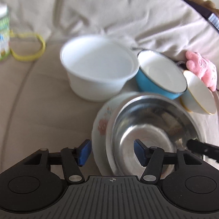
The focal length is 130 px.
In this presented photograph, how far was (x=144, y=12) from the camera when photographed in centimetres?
32.8

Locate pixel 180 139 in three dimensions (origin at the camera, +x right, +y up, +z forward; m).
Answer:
(0.120, -0.051, 0.185)

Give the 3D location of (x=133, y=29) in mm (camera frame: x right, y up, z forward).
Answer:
(83, 288, 387)

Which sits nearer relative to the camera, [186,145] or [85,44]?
[186,145]

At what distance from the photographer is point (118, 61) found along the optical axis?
0.827ft

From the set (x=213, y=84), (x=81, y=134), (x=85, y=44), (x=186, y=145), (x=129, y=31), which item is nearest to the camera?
(x=186, y=145)

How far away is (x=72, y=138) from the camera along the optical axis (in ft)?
0.675

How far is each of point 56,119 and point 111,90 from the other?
4.44 inches

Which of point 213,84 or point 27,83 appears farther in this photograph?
point 213,84

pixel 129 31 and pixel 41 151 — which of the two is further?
pixel 129 31

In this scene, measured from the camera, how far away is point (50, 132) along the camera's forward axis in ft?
0.666

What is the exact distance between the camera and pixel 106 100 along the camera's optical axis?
0.831 ft

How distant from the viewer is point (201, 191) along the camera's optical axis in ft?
0.132

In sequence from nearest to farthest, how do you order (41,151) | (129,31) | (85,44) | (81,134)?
(41,151) < (81,134) < (85,44) < (129,31)

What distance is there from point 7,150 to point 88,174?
15.7cm

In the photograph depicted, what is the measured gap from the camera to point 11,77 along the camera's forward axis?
23.6cm

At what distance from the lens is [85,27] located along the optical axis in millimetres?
370

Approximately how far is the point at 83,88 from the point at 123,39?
30.4 centimetres

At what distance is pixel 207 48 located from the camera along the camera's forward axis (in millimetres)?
428

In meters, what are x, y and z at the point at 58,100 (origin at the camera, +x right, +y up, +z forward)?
(-0.101, 0.017, 0.236)

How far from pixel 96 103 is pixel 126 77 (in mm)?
88

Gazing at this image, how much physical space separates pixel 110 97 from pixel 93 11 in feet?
1.037

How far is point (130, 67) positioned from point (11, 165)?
0.284m
